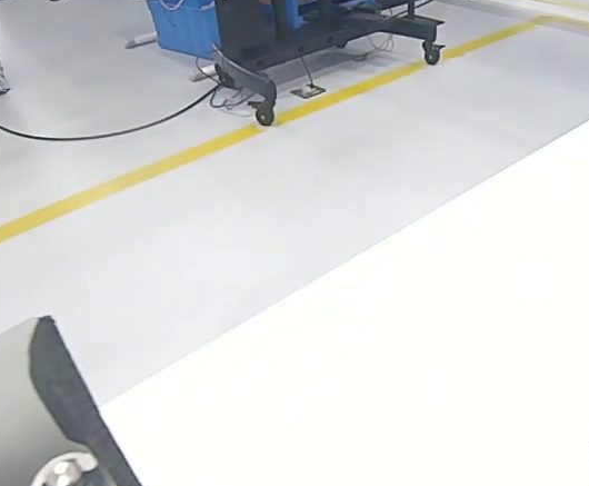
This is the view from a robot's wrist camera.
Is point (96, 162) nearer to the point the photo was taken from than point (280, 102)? yes
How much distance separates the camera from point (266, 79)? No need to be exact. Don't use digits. two hundred twelve centimetres
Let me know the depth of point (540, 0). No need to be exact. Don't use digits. three hundred thirty centimetres
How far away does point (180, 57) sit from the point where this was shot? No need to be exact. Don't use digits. two hundred ninety centimetres
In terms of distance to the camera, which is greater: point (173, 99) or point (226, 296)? point (173, 99)
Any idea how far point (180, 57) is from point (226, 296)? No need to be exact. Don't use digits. one hundred ninety centimetres
